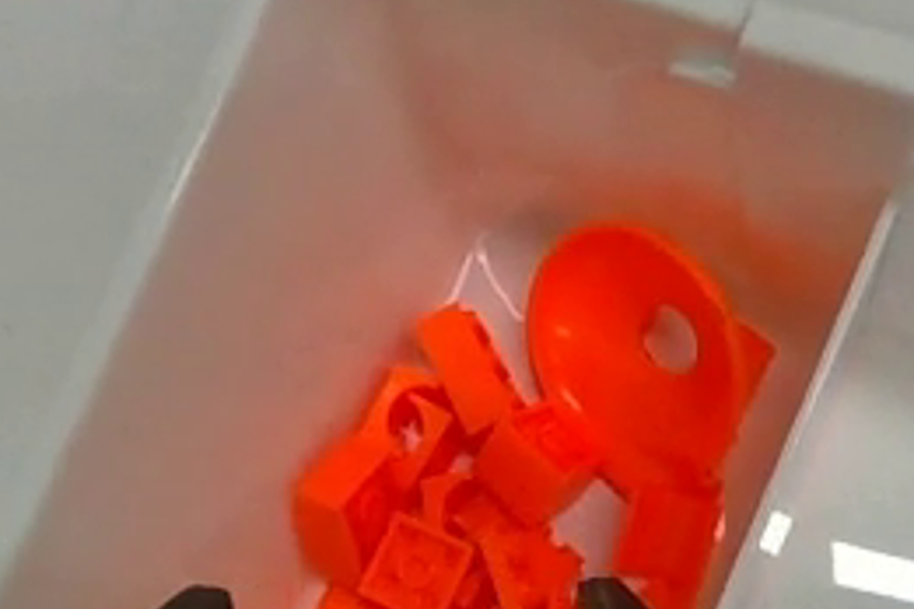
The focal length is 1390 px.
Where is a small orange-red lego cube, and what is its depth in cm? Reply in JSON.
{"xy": [418, 565], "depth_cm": 24.0}
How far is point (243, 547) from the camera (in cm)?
23.5
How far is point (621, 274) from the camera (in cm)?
23.9
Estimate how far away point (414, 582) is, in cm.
23.8
